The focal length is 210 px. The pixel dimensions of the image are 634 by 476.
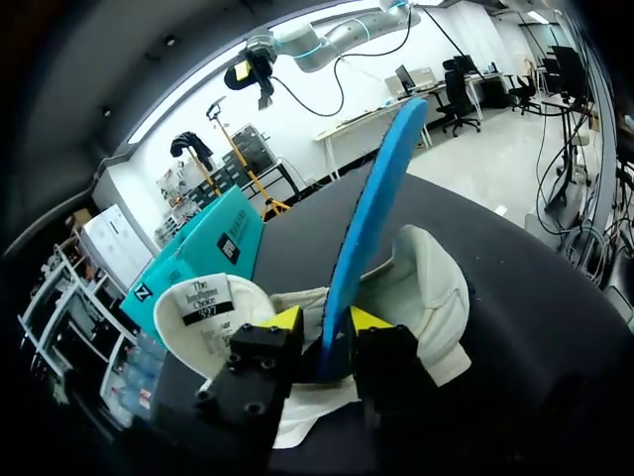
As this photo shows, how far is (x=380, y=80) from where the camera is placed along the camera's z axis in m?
2.585

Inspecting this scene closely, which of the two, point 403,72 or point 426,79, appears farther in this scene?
point 426,79

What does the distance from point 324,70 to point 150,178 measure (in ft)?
11.039

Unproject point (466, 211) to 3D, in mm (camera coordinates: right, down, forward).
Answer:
(205, -28, 250)

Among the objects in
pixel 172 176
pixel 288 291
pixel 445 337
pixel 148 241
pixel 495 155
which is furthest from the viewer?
pixel 172 176

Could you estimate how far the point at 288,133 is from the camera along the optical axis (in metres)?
2.741

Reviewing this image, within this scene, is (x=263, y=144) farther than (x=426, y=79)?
No

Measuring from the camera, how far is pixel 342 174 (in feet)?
10.416

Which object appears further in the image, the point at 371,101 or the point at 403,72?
the point at 371,101

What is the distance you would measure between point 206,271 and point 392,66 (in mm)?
3743

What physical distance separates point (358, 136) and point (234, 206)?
2.902m

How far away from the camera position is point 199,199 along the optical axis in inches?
100.44

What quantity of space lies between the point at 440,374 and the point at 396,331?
0.294 ft

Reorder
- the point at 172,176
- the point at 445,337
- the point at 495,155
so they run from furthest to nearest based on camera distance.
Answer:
the point at 172,176, the point at 495,155, the point at 445,337

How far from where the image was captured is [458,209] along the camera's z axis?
262mm

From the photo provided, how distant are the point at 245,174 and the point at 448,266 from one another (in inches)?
110.25

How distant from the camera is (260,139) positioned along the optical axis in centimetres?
238.3

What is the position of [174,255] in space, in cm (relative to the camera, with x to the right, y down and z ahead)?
(-21.6, 3.5, 24.4)

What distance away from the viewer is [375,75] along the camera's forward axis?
253.9 centimetres

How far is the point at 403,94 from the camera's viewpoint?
2534mm

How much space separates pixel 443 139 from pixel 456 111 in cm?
51.3

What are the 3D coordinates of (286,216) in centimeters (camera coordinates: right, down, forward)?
(-11.0, -4.3, 60.6)

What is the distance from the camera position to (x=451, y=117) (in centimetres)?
261.4
